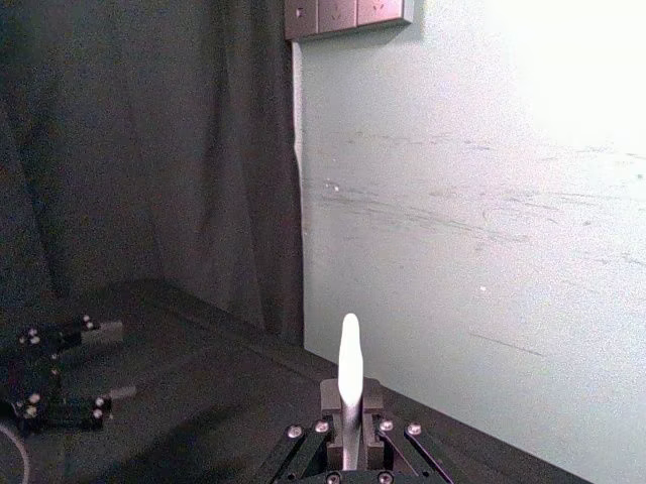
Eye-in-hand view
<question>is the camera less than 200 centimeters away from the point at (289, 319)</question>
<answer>Yes</answer>
